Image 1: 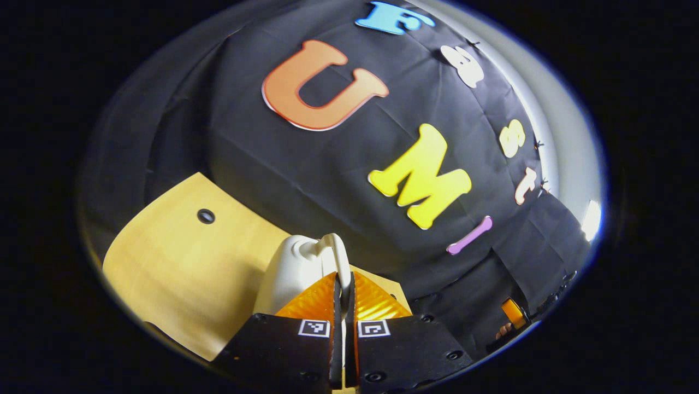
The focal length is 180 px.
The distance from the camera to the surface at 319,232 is fifty-five centimetres.
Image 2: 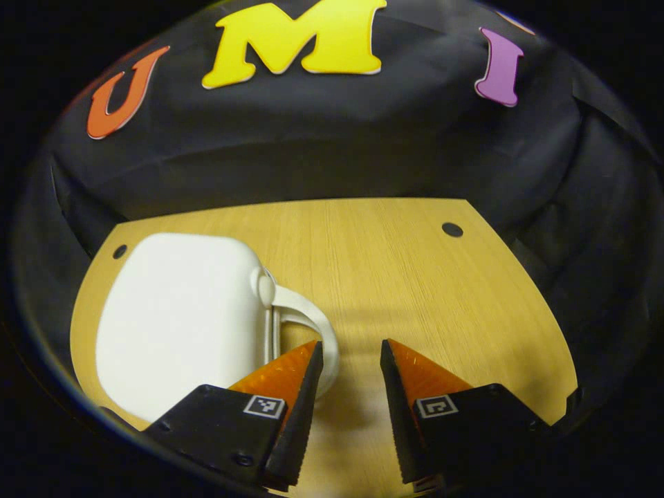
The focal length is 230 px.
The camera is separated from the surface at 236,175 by fifty centimetres.
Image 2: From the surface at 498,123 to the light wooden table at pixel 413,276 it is fifty-six centimetres.
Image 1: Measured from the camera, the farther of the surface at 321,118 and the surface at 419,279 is the surface at 419,279.
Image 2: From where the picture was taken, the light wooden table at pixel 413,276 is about forty-two centimetres away.
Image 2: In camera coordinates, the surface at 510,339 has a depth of twenty-nine centimetres.
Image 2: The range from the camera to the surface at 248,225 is fifty-two centimetres.
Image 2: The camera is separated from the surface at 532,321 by thirty centimetres.
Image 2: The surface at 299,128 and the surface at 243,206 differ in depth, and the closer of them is the surface at 299,128.
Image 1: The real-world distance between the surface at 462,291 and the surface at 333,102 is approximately one hundred twenty-two centimetres.
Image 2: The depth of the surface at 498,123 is thirty-nine centimetres.
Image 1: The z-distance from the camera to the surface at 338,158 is forty-five centimetres.
